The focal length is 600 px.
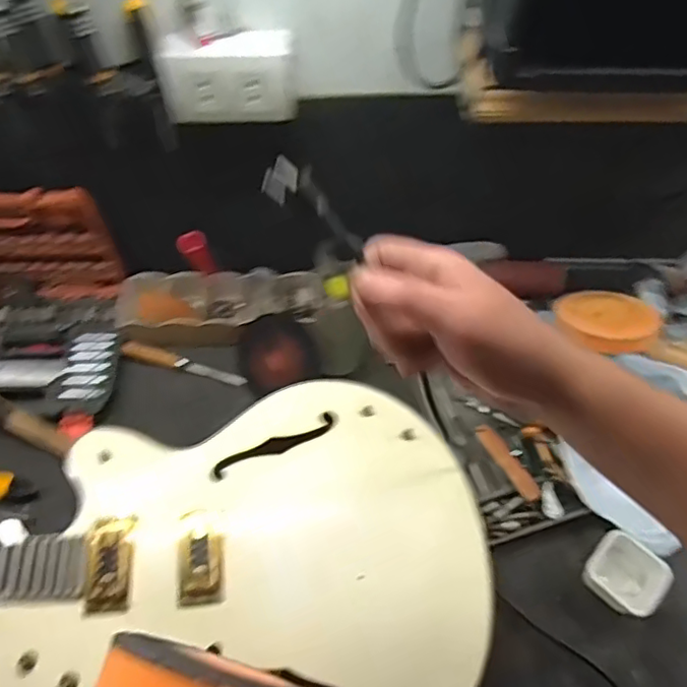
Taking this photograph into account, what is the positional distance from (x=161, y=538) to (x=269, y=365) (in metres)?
0.280

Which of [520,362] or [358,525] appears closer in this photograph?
[520,362]

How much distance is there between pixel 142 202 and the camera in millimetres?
758

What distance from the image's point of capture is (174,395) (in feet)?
2.817

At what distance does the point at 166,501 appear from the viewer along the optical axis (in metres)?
0.653

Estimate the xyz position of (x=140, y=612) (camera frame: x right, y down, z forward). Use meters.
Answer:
(-0.199, 0.264, 0.594)

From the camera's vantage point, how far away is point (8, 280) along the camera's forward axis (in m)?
0.871

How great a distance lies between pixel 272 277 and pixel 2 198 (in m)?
0.349

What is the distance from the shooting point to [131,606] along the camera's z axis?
59.7cm

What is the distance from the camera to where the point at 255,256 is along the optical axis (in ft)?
2.791

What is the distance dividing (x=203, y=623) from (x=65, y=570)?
151mm

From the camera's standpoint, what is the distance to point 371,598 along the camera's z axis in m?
0.607

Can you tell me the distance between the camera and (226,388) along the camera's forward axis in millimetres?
867

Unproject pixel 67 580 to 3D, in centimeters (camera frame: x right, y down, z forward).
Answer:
(-27.5, 23.6, 60.2)

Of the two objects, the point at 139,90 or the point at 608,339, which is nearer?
the point at 139,90

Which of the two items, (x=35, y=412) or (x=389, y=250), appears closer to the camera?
(x=389, y=250)

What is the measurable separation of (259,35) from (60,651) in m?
0.624

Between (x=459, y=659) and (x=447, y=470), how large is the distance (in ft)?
0.623

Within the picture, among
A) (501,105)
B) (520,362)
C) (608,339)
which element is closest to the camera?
(520,362)

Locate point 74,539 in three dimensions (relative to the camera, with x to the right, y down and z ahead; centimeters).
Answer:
(-27.7, 20.2, 62.4)

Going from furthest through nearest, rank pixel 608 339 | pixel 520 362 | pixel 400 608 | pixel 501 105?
pixel 608 339 → pixel 400 608 → pixel 501 105 → pixel 520 362

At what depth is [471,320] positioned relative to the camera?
350 mm

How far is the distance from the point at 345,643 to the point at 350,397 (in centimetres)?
26.9
